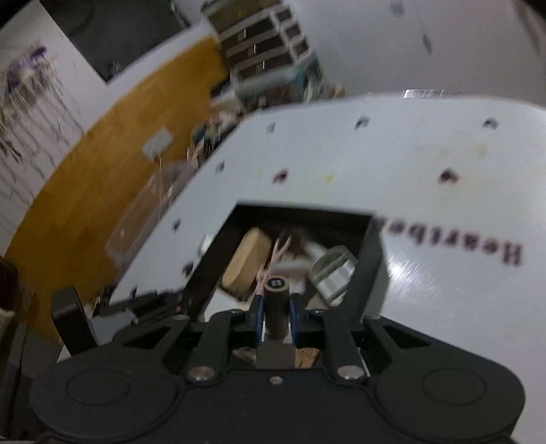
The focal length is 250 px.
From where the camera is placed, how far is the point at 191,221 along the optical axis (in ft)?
1.722

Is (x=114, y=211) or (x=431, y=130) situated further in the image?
(x=114, y=211)

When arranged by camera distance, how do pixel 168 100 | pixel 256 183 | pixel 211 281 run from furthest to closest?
1. pixel 168 100
2. pixel 256 183
3. pixel 211 281

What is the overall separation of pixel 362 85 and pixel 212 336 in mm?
1290

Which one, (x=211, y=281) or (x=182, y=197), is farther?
(x=182, y=197)

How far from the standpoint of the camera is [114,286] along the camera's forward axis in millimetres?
806

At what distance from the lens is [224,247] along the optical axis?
0.342 meters

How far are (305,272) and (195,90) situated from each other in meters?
1.289

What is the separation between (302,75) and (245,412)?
1.192 metres

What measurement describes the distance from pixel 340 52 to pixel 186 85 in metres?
0.792

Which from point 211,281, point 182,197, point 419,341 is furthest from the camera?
point 182,197

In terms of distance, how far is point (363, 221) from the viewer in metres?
0.245

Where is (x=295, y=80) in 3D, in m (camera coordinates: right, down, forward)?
(0.072, -0.668, 0.936)

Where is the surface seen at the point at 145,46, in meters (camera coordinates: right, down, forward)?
(-0.702, -1.003, 0.912)

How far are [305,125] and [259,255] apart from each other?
0.350 metres

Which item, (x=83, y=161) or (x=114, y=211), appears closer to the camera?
(x=83, y=161)

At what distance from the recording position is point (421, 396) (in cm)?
4.2

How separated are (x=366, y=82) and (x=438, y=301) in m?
1.151

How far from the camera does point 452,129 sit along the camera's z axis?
322 mm

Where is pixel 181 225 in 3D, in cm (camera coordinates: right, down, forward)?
(-21.6, -2.6, 53.6)

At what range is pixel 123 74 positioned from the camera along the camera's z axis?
84.6cm

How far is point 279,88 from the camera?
0.958 m

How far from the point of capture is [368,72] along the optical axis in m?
0.945
